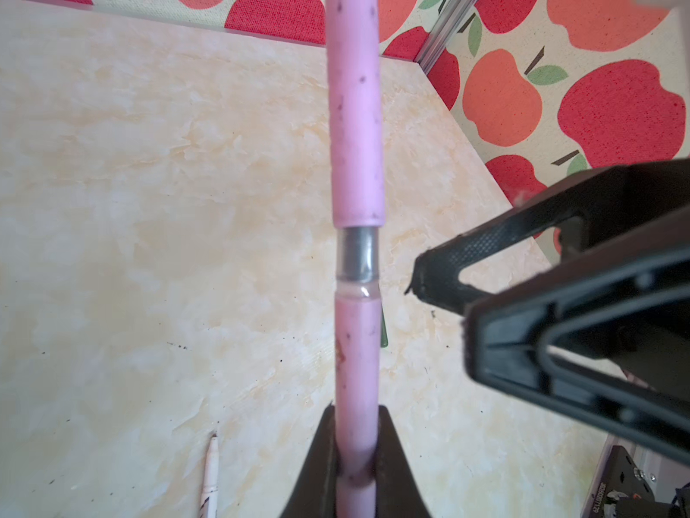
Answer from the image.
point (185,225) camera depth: 26.8 cm
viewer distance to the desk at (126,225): 24.7 cm
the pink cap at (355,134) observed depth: 6.4 cm
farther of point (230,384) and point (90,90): point (90,90)
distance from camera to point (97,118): 27.3 cm
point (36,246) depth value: 21.6 cm
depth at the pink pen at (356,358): 7.0 cm
